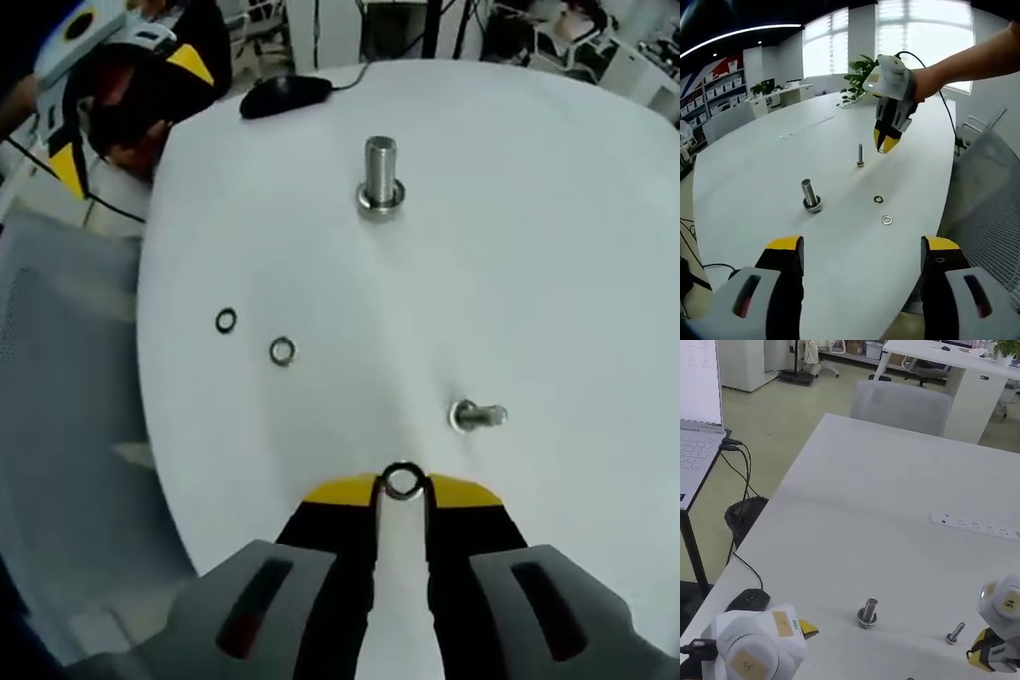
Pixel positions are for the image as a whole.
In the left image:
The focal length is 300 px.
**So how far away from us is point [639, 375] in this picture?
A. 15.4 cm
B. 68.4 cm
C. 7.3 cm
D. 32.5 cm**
A

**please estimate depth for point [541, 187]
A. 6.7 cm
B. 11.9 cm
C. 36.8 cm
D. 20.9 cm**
D

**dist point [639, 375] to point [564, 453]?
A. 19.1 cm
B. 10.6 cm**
B

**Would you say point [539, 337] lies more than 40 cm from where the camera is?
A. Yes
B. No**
B

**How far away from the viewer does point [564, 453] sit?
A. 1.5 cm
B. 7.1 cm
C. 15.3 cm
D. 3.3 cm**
C

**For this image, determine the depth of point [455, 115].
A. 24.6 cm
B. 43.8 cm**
A

